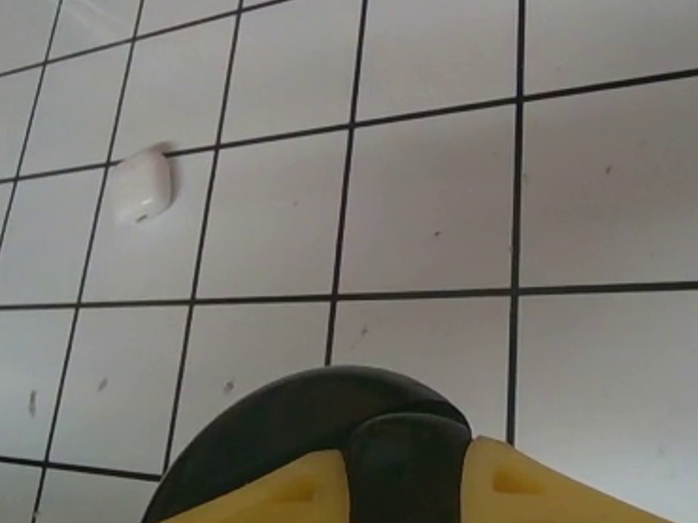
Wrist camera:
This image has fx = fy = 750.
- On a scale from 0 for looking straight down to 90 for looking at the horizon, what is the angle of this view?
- Approximately 35°.
